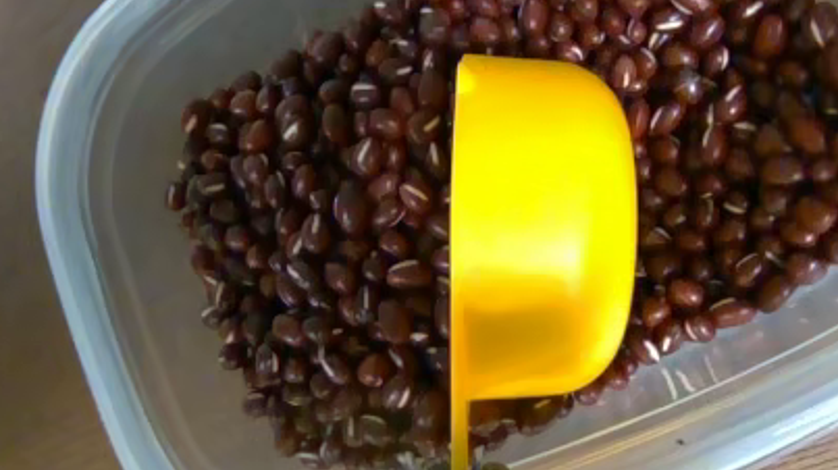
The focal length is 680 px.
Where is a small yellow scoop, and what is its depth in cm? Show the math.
Location: (543, 240)
Endpoints: (452, 270), (633, 270)
Span in the image = 633 - 452 = 181 px
Actual span ≈ 2.7 cm
Distance = focal length * actual span / span in the image = 680 * 2.7 / 181 = 10.1 cm
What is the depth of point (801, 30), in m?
0.121
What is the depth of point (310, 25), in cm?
14.3
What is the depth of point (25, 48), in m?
0.244
